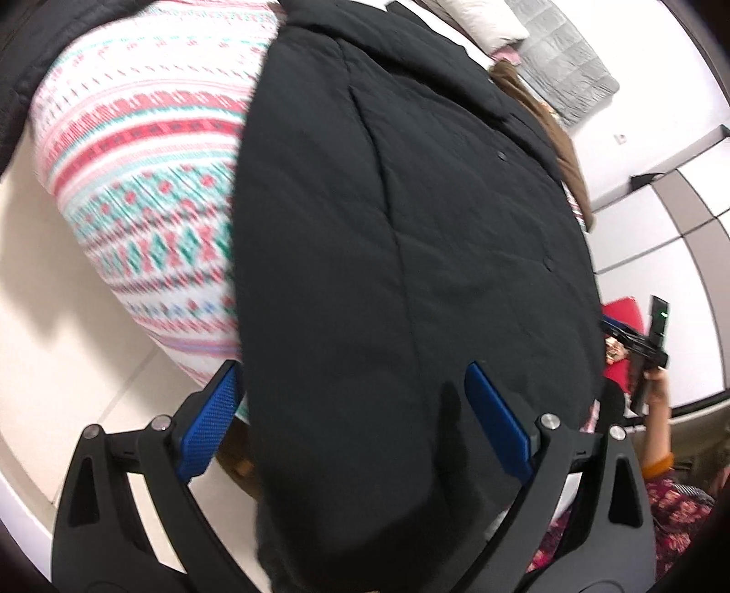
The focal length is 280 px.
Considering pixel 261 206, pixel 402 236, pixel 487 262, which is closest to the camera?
pixel 261 206

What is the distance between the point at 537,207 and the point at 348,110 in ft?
0.882

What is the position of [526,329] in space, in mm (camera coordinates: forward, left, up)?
(177, -125, -28)

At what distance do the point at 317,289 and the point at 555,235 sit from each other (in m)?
0.346

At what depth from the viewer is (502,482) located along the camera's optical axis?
0.357 feet

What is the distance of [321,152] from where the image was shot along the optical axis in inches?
4.99

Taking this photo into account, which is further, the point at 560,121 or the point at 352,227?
the point at 560,121

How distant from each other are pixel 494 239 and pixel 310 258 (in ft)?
0.490

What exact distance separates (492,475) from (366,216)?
148mm

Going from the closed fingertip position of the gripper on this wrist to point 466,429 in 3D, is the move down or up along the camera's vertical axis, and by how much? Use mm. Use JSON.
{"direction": "down", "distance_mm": 33}

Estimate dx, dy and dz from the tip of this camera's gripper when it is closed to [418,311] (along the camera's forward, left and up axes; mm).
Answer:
(2, -30, 25)

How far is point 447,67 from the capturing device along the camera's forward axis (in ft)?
0.772

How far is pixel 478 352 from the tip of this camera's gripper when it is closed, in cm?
7.0

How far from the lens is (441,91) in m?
0.255

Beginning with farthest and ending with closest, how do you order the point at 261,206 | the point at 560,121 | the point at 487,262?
1. the point at 560,121
2. the point at 487,262
3. the point at 261,206

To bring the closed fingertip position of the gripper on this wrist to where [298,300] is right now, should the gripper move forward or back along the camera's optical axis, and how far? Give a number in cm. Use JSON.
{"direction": "back", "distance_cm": 2.4}

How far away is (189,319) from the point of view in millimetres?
106

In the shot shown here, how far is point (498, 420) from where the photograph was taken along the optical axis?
0.078 meters

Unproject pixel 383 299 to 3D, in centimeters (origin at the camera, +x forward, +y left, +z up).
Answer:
(12.1, -1.2, -0.4)

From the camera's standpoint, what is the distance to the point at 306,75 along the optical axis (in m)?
0.148

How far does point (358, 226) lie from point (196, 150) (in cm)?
9.0

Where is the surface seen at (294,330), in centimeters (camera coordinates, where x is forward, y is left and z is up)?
(10.4, 2.3, -1.5)

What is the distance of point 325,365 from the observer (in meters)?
0.104

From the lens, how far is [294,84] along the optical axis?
0.140 m

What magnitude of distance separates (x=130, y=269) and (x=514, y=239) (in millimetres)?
272

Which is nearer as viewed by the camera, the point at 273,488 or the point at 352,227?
the point at 273,488

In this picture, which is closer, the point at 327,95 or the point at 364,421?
the point at 364,421
